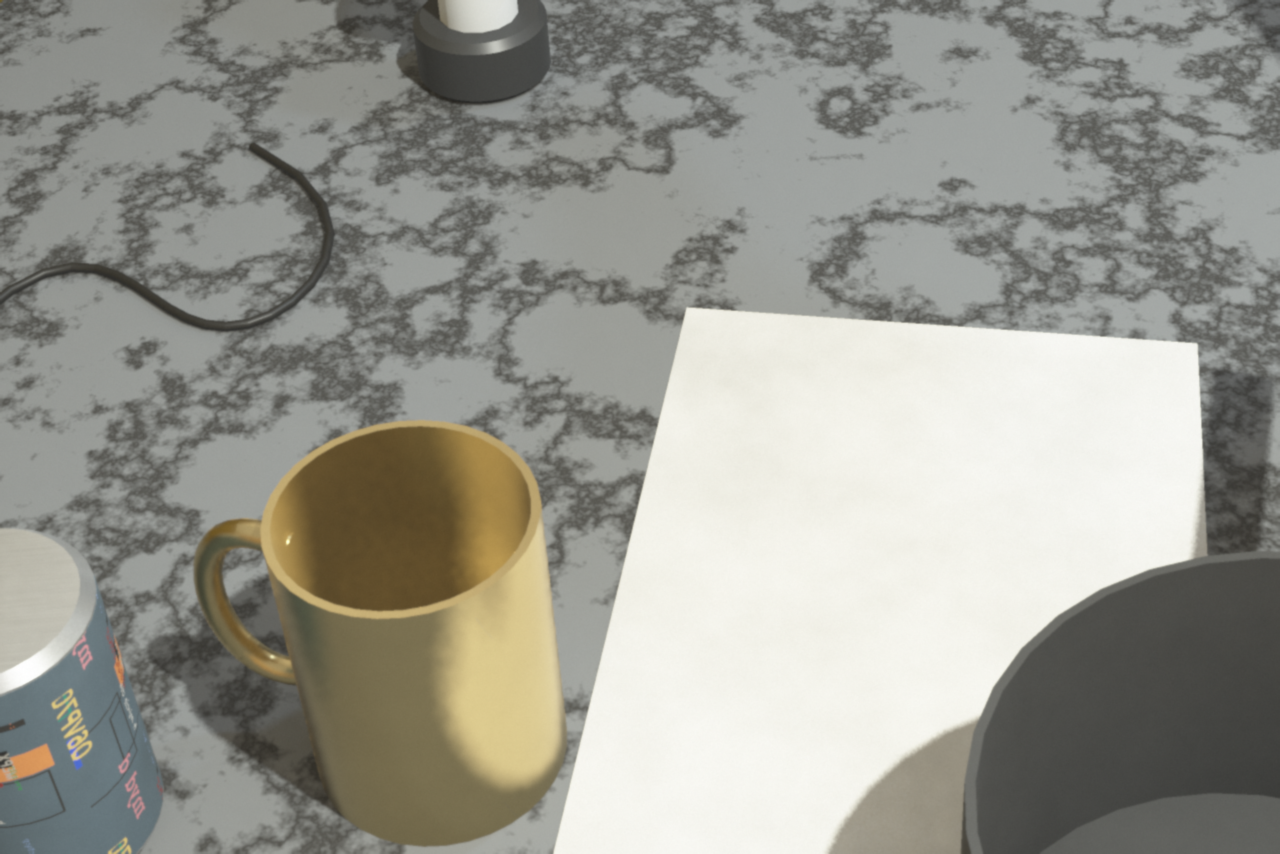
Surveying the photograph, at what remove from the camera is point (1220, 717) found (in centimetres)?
65.1

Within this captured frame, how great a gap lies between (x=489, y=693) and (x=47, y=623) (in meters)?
0.138

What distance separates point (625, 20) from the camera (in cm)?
107.1

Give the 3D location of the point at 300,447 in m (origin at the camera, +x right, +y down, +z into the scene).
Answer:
(-0.141, 0.009, 0.834)

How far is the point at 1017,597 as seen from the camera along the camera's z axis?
75.2 centimetres

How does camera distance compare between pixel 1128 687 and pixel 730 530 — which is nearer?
pixel 1128 687

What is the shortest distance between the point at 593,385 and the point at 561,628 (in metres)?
0.138

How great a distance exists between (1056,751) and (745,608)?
15.7 cm

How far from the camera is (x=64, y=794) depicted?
0.639 metres

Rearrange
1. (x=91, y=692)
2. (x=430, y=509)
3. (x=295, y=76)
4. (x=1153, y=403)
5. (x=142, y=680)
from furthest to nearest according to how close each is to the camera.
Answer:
(x=295, y=76), (x=1153, y=403), (x=142, y=680), (x=430, y=509), (x=91, y=692)

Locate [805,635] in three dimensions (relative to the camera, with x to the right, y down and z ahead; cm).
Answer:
(6.1, 7.7, 74.3)

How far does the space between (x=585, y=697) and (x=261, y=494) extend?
17.4cm

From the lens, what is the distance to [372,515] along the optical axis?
690 mm

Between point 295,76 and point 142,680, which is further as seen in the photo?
point 295,76

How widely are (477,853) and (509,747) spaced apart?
0.043 m

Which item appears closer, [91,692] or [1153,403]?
[91,692]

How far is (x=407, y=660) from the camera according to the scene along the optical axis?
617 mm

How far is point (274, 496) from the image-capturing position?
64.6cm

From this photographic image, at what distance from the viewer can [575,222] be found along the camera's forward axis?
94.0 centimetres

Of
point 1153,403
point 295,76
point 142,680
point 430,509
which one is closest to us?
point 430,509

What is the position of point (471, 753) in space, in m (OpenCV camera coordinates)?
(-0.055, 0.106, 0.654)

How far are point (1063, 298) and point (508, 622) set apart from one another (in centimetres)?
35.9

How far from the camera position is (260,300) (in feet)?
2.979
